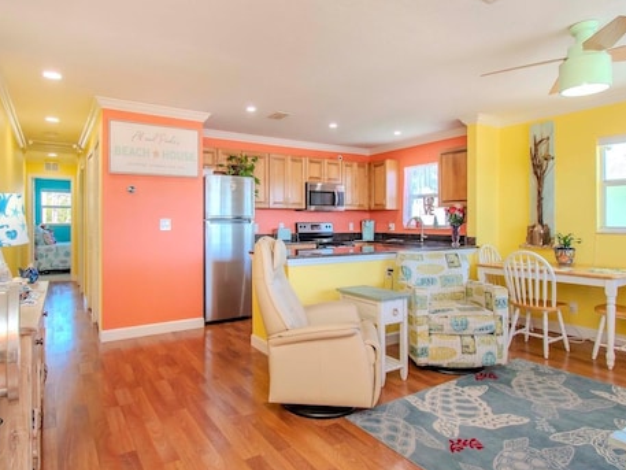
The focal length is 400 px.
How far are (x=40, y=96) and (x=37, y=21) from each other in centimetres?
187

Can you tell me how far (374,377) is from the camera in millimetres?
2655

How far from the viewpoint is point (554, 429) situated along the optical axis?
2.55m

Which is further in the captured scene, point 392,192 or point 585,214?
point 392,192

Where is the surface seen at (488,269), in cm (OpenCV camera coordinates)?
(198, 38, 470)

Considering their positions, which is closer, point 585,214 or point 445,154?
point 585,214

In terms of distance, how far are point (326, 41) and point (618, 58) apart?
1.87m

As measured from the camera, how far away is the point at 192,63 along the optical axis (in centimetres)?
309

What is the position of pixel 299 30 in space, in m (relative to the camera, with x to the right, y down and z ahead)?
(-0.10, -1.37, 2.61)

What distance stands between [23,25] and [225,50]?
1.31 metres

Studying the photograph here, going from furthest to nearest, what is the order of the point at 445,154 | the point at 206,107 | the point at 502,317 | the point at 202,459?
the point at 445,154 > the point at 206,107 > the point at 502,317 > the point at 202,459

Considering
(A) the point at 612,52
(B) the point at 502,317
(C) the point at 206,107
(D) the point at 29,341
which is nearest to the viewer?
(D) the point at 29,341

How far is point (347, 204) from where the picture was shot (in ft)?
22.6

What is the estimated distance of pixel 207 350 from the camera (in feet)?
12.6

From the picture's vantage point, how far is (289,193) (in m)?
6.23

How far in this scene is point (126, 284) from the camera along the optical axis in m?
4.14

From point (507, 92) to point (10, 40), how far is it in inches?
171

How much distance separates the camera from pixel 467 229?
16.7 ft

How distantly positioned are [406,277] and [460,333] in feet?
2.04

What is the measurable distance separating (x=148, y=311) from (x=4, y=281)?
8.03ft

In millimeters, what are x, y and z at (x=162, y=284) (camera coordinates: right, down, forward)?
(-1712, 550, 4380)

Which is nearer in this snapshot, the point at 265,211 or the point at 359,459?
the point at 359,459

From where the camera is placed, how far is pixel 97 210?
4220 mm
